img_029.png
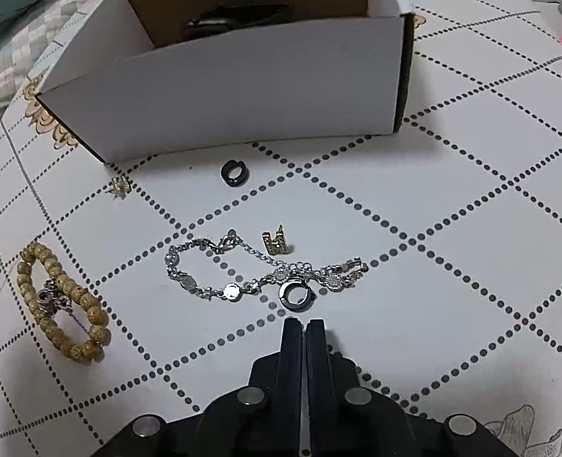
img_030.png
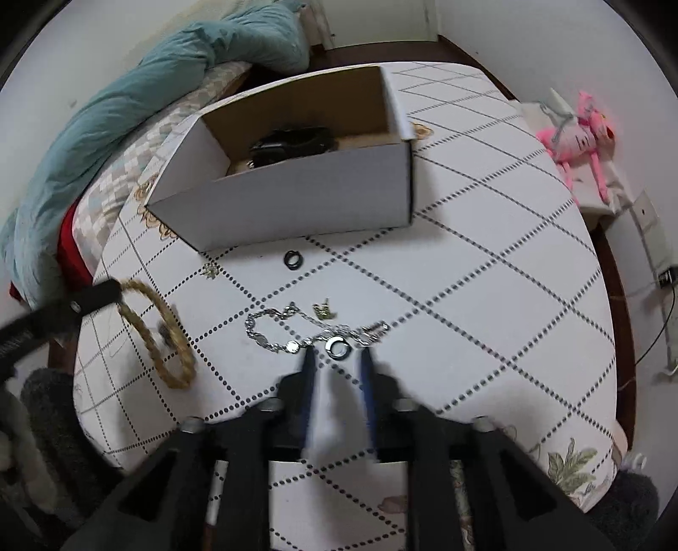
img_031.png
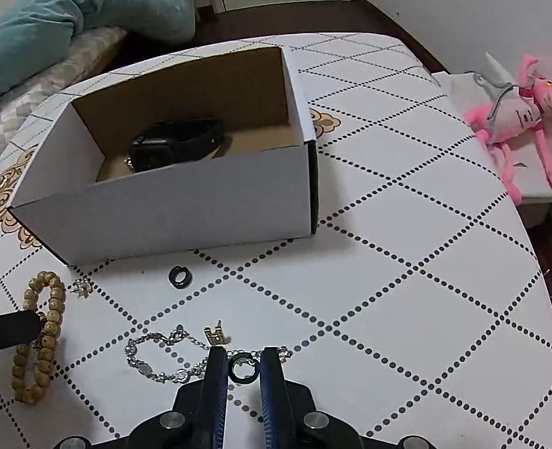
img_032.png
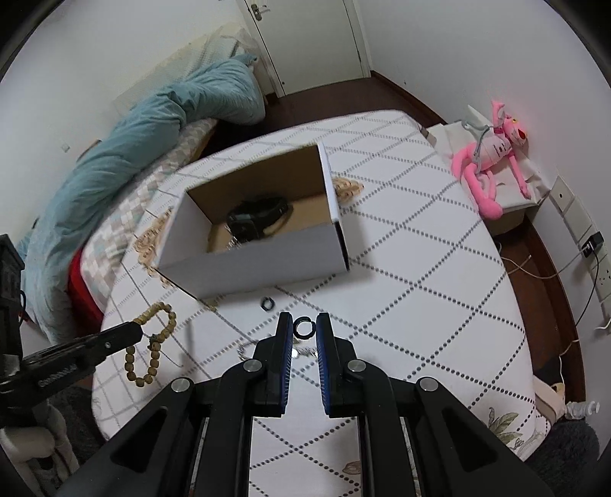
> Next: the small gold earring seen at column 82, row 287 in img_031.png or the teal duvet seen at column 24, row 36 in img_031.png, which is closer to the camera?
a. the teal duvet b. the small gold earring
b
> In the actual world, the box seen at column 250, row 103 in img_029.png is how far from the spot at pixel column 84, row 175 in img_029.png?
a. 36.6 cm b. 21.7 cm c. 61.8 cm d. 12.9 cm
d
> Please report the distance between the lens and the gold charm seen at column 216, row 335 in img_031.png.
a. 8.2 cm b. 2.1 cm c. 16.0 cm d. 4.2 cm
c
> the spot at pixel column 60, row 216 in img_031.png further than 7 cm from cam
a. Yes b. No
a
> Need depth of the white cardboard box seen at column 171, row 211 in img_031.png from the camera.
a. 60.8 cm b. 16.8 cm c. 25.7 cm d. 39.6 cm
b
